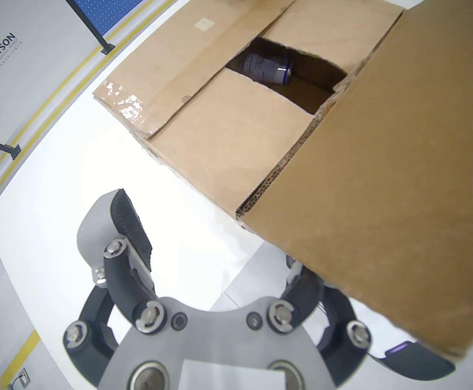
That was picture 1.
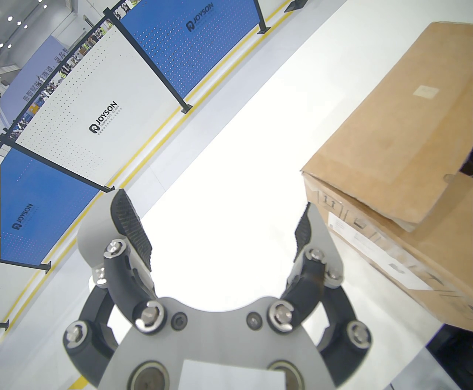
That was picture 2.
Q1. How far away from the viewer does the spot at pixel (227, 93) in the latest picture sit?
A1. 200.6 cm.

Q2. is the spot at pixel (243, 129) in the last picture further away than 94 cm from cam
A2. No.

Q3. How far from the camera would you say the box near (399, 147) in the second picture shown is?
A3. 16.7 cm.

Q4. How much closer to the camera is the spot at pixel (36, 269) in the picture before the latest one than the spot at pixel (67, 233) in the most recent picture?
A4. 194.8 cm.

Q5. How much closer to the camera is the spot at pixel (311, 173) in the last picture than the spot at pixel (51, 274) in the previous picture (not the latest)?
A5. 13.8 cm.

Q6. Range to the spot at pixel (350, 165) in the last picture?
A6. 18.4 cm.

